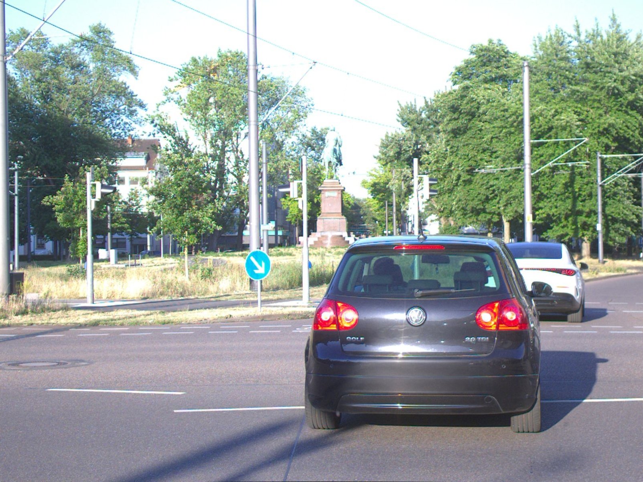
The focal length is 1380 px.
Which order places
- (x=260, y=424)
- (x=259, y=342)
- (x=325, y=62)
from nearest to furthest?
1. (x=260, y=424)
2. (x=259, y=342)
3. (x=325, y=62)

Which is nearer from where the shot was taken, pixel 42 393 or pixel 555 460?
pixel 555 460

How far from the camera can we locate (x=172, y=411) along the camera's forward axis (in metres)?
11.7

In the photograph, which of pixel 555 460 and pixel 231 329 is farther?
pixel 231 329

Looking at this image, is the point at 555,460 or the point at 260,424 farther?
the point at 260,424

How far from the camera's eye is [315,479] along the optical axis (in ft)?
27.3

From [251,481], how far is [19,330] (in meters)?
15.9

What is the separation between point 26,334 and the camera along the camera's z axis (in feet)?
73.2

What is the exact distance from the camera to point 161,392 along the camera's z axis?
13086mm

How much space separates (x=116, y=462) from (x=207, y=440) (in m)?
0.97

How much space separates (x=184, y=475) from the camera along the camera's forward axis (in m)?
8.54

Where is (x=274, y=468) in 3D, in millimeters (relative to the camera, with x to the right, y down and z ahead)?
(-301, 1440, 8754)

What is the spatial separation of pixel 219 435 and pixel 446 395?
1.95 m

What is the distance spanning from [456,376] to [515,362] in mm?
422

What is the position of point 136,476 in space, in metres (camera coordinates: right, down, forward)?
(-1.14, 1.45, 8.51)

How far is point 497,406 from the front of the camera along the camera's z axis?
9154mm

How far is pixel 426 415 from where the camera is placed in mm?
9158

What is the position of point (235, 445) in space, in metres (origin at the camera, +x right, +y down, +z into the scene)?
(-0.61, 1.44, 9.73)

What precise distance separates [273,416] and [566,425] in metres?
2.36

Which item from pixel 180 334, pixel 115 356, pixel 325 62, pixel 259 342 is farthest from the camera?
pixel 325 62

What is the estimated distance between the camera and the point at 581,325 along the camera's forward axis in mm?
23564

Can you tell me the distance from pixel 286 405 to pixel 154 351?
20.6 feet

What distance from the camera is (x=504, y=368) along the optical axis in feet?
30.1
